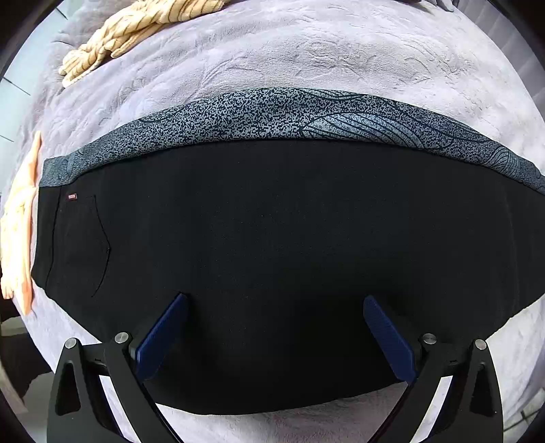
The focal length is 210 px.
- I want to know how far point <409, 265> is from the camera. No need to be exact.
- 11 centimeters
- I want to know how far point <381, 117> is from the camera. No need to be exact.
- 12 centimeters
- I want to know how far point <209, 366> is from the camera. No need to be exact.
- 11 centimeters
